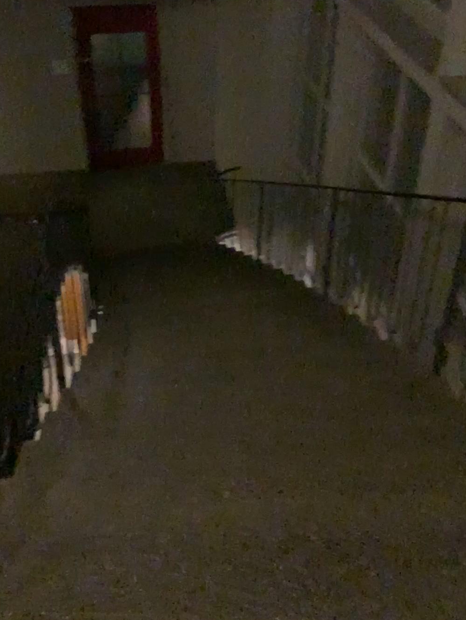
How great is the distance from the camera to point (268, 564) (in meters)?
1.71

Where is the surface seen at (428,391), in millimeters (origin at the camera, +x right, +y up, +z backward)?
(786, -322, -3049)

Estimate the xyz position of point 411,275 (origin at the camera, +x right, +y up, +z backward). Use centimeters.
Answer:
(103, 20, -431)

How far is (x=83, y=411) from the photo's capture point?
281cm

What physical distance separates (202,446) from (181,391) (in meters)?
0.65

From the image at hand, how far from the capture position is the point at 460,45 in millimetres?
3436

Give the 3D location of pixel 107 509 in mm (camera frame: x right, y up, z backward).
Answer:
(-327, -519, -1978)

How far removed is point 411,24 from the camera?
4.18 meters

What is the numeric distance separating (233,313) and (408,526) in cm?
287

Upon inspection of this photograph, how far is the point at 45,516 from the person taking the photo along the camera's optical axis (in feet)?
6.36

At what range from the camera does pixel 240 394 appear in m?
2.98

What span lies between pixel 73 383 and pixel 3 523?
1338 millimetres

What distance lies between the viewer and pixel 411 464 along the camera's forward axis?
2285 mm

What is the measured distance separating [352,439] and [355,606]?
0.95 meters

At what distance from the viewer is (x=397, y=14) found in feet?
14.3

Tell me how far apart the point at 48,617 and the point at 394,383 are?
2006 mm

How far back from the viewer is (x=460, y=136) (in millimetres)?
3646
